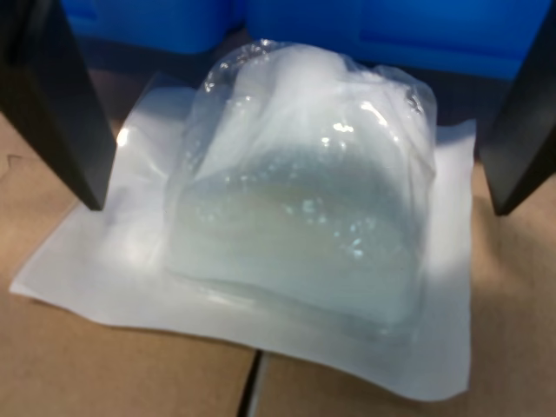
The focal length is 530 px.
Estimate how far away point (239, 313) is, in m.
0.10
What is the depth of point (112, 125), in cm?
14.4
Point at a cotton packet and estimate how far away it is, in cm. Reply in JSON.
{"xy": [295, 201], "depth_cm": 9.1}
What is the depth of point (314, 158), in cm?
9.3
